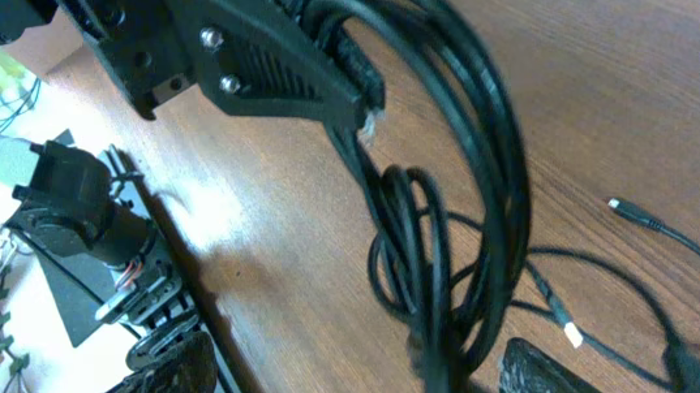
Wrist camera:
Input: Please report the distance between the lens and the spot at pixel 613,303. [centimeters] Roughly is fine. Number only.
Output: 34
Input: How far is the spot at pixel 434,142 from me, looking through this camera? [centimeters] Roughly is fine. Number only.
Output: 47
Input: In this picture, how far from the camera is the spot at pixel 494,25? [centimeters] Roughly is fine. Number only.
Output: 53
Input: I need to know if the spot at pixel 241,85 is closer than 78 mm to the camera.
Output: nope
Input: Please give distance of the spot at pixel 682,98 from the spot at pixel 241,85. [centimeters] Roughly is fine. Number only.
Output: 44
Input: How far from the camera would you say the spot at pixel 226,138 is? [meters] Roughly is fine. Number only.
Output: 0.58
